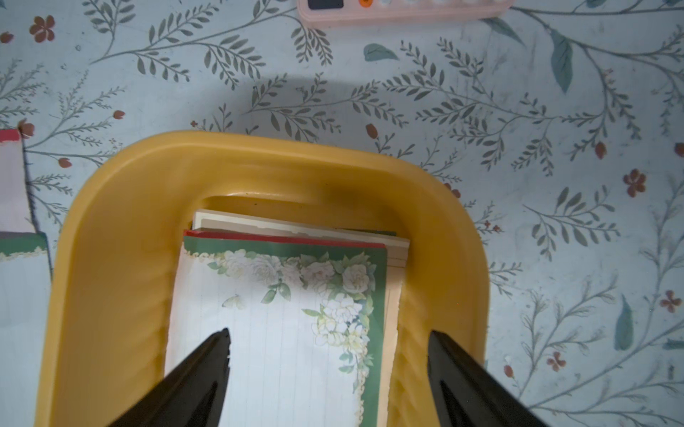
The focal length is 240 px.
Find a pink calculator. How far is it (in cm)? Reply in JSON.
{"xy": [314, 16], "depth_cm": 14.3}
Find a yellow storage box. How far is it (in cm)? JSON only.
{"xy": [179, 172], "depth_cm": 11.2}
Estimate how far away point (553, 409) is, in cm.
16.5
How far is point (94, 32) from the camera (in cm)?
15.5
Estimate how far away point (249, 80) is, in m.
0.16
